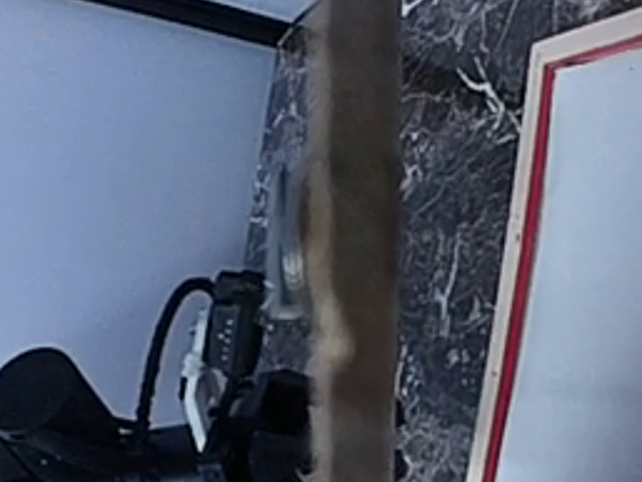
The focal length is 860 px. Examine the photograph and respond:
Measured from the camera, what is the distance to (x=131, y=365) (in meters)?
0.99

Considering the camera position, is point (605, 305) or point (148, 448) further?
point (148, 448)

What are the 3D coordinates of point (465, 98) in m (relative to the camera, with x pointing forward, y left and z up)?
(0.582, -0.100, 0.099)

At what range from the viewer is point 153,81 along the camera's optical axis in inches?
40.82

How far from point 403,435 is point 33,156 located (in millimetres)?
607

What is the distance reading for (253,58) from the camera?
3.565 ft

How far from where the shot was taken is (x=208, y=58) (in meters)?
1.06

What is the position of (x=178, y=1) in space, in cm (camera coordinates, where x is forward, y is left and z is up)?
(103.4, 18.0, 29.9)

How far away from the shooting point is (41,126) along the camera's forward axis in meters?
0.98

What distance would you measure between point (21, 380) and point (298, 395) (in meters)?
0.16

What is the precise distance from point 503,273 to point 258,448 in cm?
17.3

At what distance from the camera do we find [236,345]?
439 mm

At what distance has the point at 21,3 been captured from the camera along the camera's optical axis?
984mm

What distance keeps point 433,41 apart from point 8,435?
1.389 feet

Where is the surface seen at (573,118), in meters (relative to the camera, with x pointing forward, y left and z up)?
(0.462, -0.141, 0.068)

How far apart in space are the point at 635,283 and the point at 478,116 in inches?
7.95

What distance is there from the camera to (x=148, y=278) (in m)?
1.00

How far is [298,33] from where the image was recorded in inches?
39.19

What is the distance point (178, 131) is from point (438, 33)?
18.94 inches
